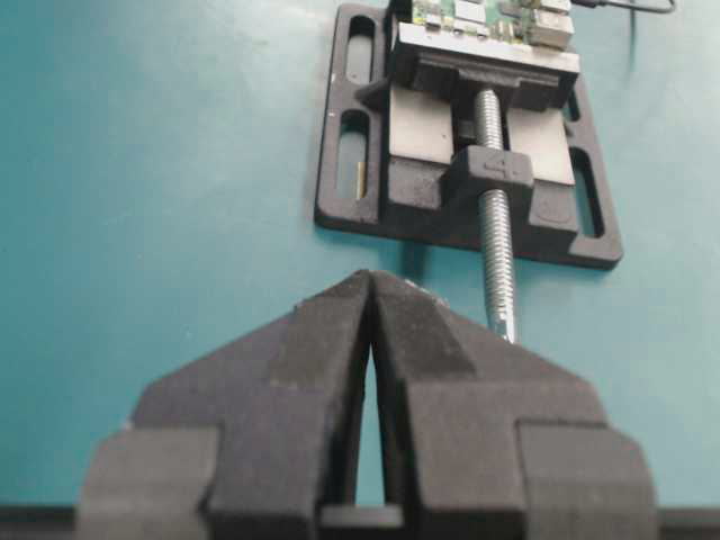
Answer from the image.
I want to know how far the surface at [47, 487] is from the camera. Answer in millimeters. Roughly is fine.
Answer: 265 mm
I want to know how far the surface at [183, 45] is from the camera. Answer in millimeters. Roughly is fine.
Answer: 437 mm
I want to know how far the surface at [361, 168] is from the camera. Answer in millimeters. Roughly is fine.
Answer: 397 mm
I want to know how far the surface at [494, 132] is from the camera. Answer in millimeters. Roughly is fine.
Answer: 373 mm
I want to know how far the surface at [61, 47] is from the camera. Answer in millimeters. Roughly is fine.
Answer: 414 mm
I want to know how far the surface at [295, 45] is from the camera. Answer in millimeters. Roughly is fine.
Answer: 459 mm
